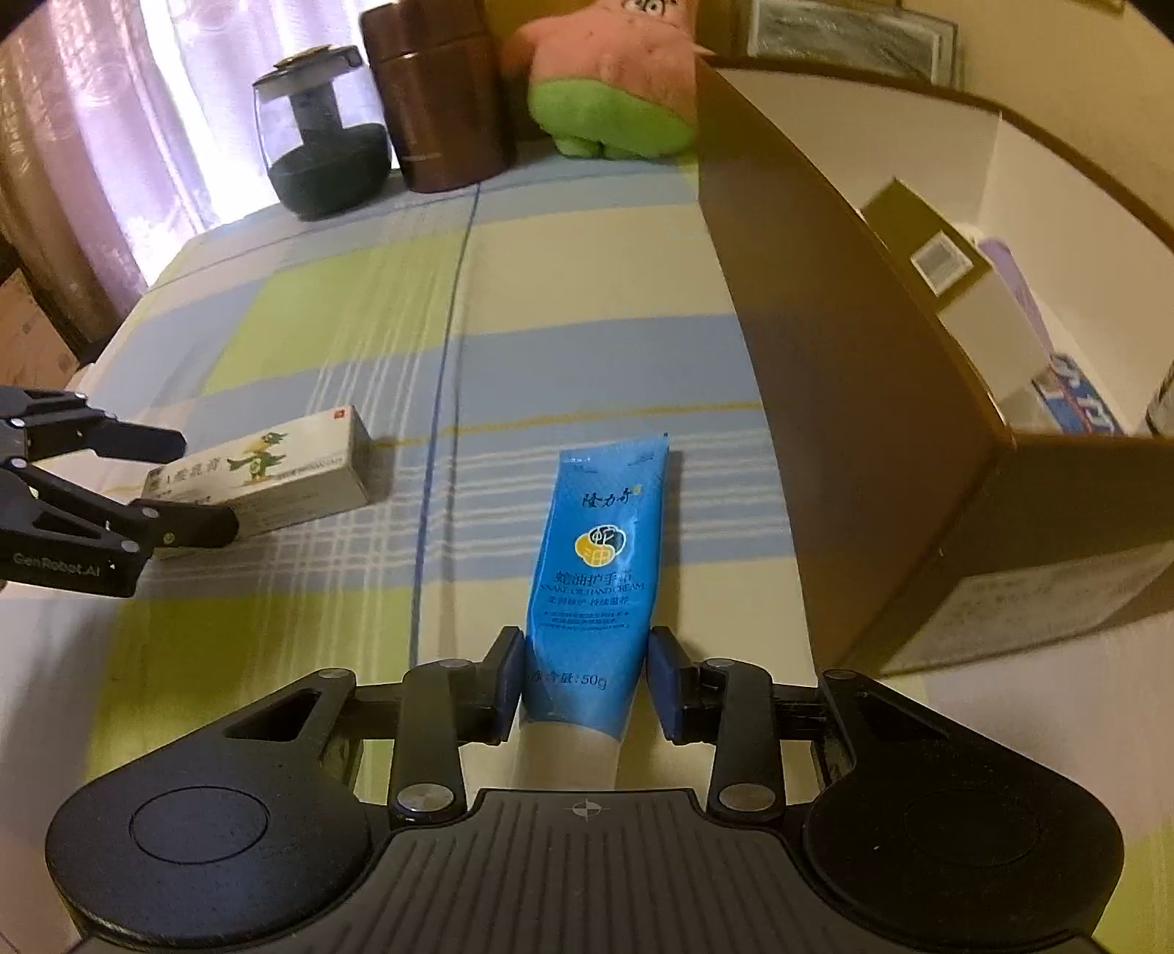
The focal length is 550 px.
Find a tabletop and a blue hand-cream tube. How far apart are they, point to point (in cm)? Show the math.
Tabletop: pixel (587, 307), depth ≈ 28.7 cm
Blue hand-cream tube: pixel (598, 543), depth ≈ 16.1 cm
Gap across the image ≈ 12.0 cm
Depth gap = 28.7 - 16.1 = 12.6 cm
Distance = √(gap across the image² + depth gap²) = √(12.0² + 12.6²) = 17.4 cm
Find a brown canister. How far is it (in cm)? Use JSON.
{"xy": [434, 95], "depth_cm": 35.0}
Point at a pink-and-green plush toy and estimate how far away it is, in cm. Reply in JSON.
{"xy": [616, 81], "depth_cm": 33.4}
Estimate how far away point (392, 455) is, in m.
0.240
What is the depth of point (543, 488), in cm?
21.9
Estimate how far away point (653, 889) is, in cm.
4.4
